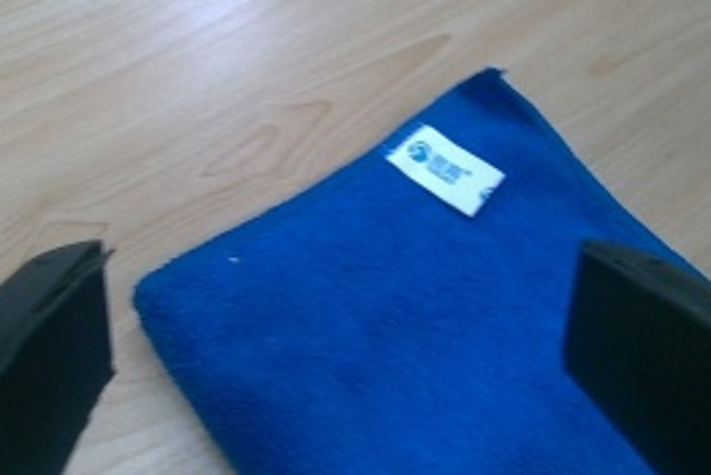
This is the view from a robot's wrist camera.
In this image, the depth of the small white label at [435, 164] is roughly 0.214 m.
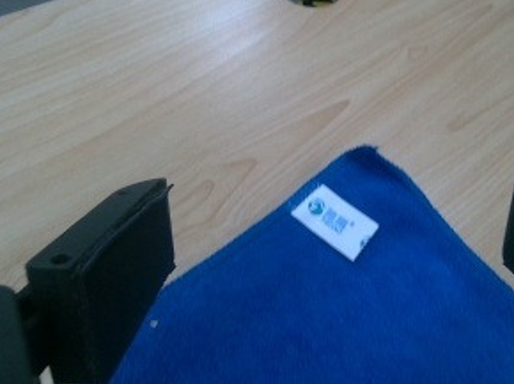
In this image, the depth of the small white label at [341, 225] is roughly 0.185 m.
